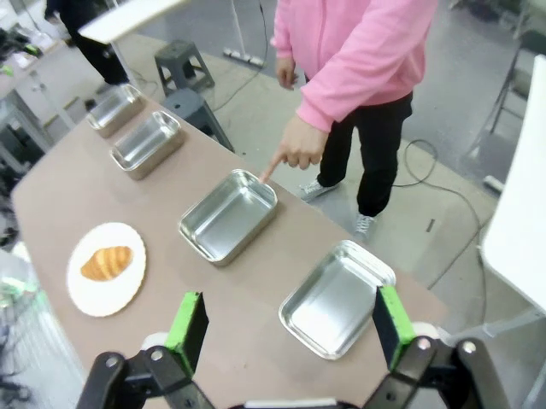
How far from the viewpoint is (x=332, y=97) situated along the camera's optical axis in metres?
0.53

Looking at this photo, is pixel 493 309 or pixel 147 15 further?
pixel 147 15

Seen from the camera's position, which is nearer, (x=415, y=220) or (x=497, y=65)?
(x=415, y=220)

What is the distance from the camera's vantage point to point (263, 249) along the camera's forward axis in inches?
23.33

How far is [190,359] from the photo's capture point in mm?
103

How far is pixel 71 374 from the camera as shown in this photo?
0.61 meters

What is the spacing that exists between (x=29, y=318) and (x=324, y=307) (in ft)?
3.01

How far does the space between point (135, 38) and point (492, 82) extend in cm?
396.9

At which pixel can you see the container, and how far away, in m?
(229,216), 0.638 m

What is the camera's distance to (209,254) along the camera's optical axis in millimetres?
597

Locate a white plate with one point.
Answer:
[106, 295]

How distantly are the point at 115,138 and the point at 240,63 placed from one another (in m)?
2.00

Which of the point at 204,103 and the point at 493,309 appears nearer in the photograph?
the point at 493,309

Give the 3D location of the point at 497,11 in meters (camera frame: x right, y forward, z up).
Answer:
(2.961, 2.685, 2.578)

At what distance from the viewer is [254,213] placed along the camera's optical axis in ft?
2.07

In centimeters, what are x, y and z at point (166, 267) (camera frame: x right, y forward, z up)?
(-22.1, 60.2, -13.0)

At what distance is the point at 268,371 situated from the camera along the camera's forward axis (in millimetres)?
475

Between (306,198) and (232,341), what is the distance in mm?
1201

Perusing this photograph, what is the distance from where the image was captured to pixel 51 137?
2.43m
